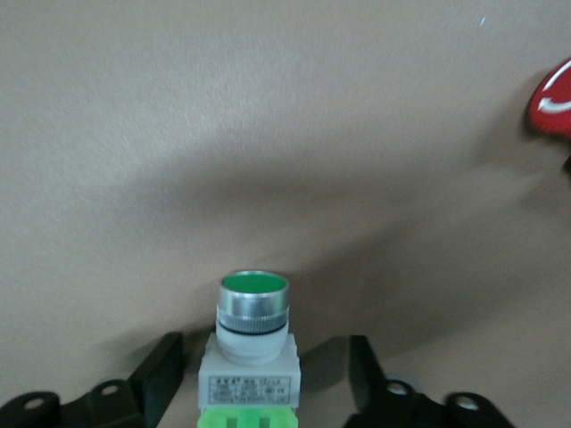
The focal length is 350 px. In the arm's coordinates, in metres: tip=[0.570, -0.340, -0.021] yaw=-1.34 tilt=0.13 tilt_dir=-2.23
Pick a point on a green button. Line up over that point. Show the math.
Green button: at (254, 342)
Where the gripper would land: (266, 348)
Gap right in the image ≈ -0.004 m
Gap up in the image ≈ 0.023 m
Image right, in the arm's axes = (cos(yaw), sin(yaw)) = (cos(-1.34), sin(-1.34)) = (0.229, -0.973)
Image up, in the arm's axes = (-sin(yaw), cos(yaw)) = (0.973, 0.229)
Move = gap right · image right + gap up · image up = -0.004 · (0.229, -0.973) + 0.023 · (0.973, 0.229) = (0.021, 0.009) m
Target = tip + move = (0.570, -0.340) + (0.021, 0.009) = (0.591, -0.331) m
Length of the move = √(0.021² + 0.009²) = 0.023 m
Lined up to begin with (within 0.02 m)? 0.023 ≥ 0.02, so no
